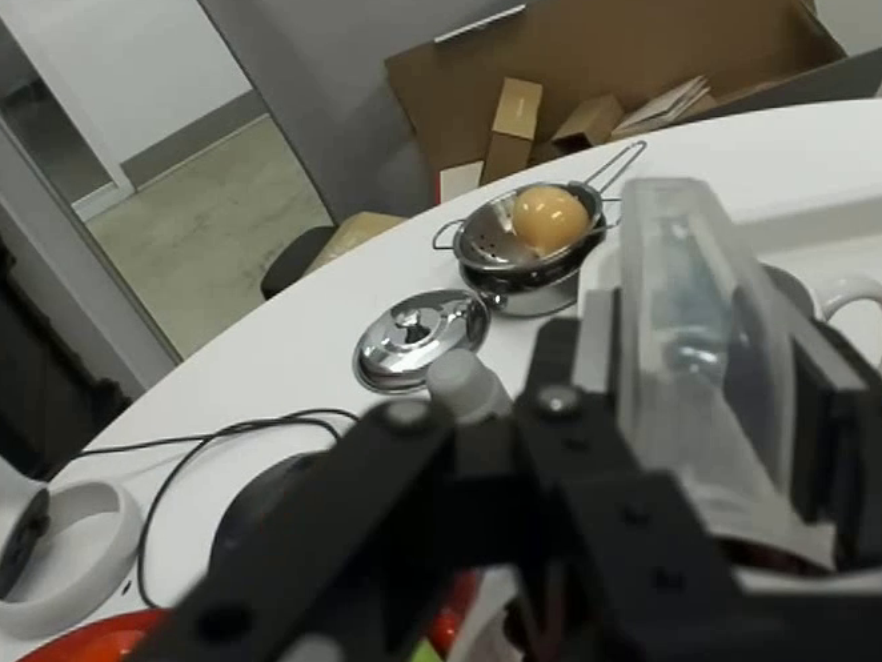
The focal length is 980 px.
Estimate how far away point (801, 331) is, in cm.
15.1
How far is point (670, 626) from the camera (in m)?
0.08
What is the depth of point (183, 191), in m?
3.32
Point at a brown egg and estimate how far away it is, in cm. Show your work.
Location: (553, 221)
Endpoints: (524, 241), (572, 193)
Apparent size = √((572 − 524)² + (241 − 193)²) = 68 px
Actual size ≈ 4.6 cm
Depth = focal length × actual size / apparent size = 980 × 4.6 / 68 = 66.3 cm
